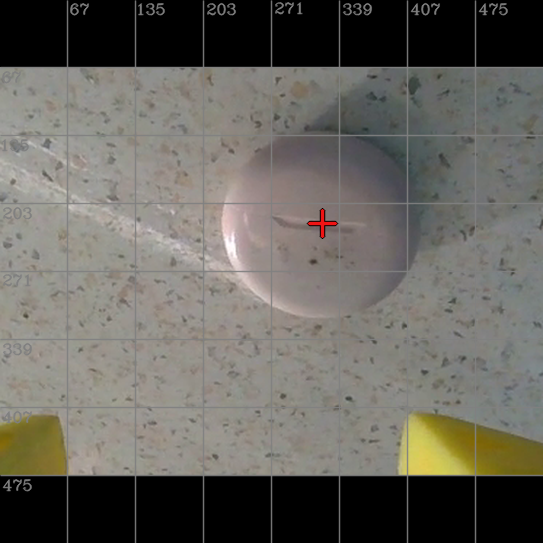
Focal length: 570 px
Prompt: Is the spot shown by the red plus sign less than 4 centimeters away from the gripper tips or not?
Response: no

